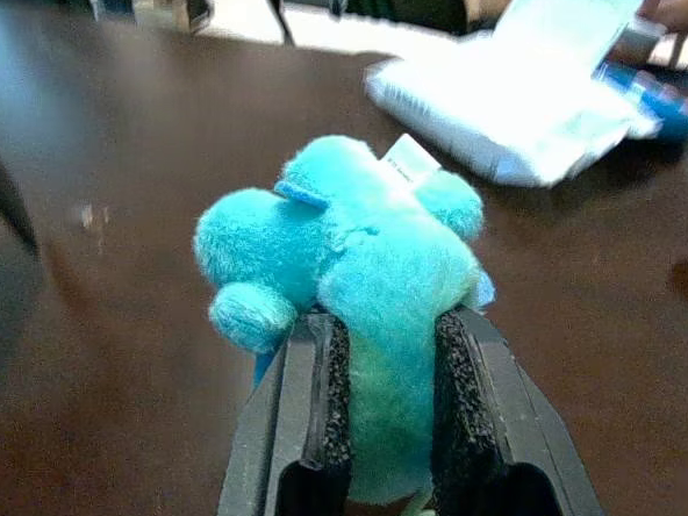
- What is the direct line distance between the spot at (231,457) and the spot at (408,155) (inches)? Number only.
= 4.0
- Guess how far the spot at (408,155) is from the lens. [inches] Number only.
= 5.6
- So how far away from us is the spot at (301,402) in this picture (inches)? Number only.
= 2.8
